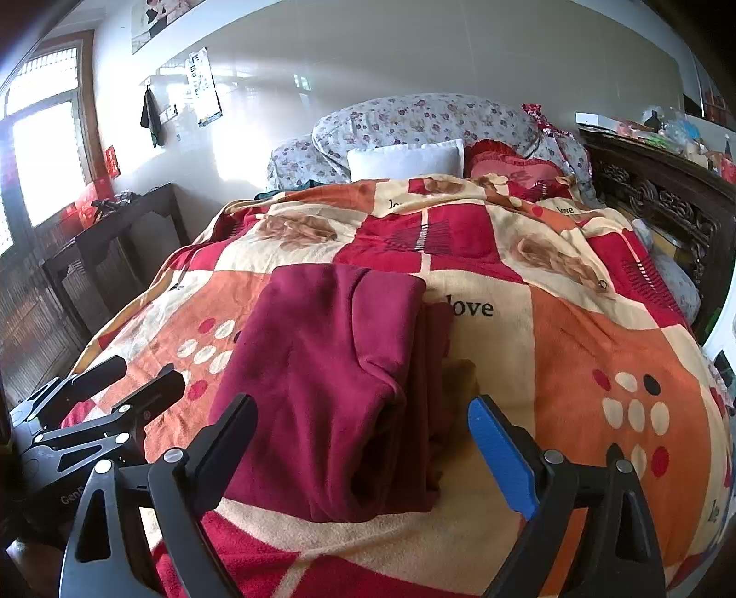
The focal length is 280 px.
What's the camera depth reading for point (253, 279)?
44.0 centimetres
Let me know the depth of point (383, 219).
57.0 centimetres
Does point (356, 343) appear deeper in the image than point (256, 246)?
No
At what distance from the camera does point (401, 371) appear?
19.2 centimetres
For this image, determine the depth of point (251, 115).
113.8 centimetres
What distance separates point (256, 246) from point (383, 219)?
26.5 centimetres
